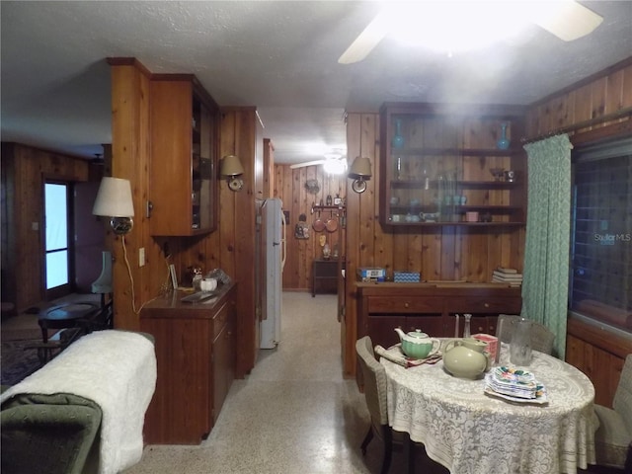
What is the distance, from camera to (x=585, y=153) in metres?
2.65

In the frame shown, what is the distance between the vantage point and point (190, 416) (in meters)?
2.44

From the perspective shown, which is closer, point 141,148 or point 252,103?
point 141,148

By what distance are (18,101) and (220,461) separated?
11.1ft

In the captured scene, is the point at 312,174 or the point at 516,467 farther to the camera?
the point at 312,174

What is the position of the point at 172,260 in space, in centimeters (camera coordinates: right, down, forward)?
(-120, 19, 310)

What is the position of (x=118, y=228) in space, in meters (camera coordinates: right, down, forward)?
(-1.16, -0.05, 2.18)

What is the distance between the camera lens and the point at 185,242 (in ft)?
11.0

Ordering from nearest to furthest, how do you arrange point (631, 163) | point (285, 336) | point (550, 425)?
point (550, 425)
point (631, 163)
point (285, 336)

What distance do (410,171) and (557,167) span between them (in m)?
1.17

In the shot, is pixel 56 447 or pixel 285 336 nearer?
pixel 56 447

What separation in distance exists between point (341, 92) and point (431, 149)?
1.02 m

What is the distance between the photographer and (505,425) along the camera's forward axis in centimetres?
151

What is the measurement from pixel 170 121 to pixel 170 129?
54 millimetres

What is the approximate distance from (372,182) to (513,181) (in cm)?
123

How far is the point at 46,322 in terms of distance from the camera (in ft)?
11.2

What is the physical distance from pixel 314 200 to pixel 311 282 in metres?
1.59

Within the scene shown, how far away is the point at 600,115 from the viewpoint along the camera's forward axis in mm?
2420

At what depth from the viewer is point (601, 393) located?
7.66 ft

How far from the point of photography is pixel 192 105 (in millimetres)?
2594

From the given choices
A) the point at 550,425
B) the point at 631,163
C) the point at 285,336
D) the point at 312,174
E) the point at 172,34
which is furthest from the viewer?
the point at 312,174

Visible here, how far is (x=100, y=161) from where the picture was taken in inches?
263

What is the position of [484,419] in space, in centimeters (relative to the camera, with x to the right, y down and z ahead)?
(69, 74, 152)
